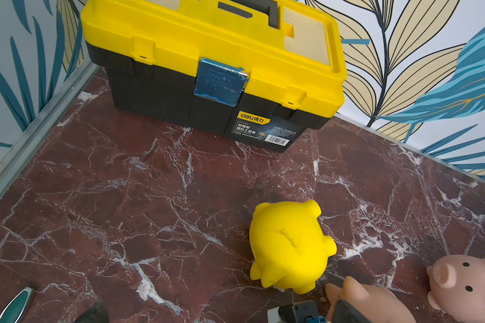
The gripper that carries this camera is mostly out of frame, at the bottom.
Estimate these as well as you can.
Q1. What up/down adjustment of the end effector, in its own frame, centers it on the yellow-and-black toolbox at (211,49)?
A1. 3.9 inches up

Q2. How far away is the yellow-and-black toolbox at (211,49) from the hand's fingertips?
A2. 10.9 inches

